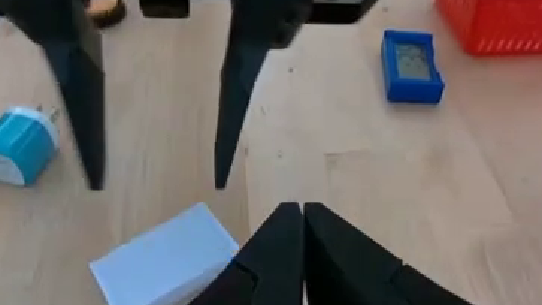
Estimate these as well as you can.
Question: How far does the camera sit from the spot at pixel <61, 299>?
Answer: The depth is 22.3 cm.

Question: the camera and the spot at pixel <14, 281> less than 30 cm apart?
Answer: yes

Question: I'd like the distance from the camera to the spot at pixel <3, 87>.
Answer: About 33.0 cm from the camera.

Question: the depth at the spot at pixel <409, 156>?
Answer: Maybe 29.1 cm.

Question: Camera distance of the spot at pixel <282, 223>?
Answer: I'd say 9.2 cm.

